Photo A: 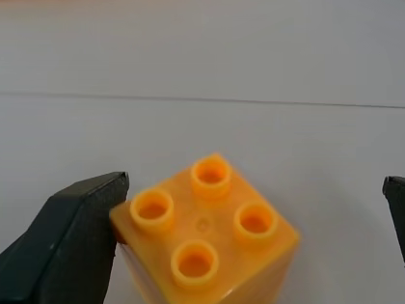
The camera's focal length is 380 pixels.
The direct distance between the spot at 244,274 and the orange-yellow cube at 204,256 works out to 10 mm.
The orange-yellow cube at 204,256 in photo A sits 83 mm from the camera.
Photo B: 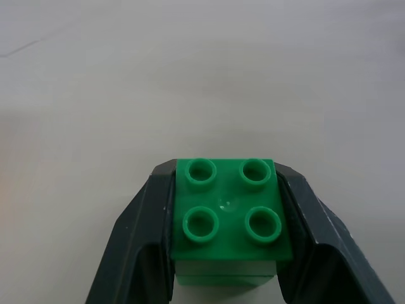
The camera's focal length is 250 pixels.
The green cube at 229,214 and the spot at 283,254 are 17 mm apart.
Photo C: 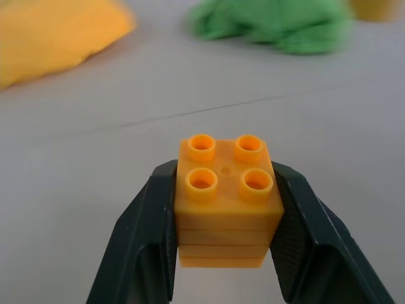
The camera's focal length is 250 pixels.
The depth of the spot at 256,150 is 87 mm.
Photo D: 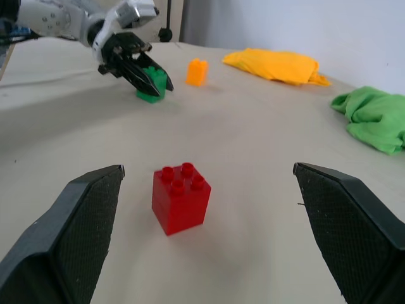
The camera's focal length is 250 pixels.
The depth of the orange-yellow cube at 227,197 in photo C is 73 mm.
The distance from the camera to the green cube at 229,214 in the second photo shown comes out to 71 mm.
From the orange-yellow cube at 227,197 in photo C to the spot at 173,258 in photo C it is 23 mm.
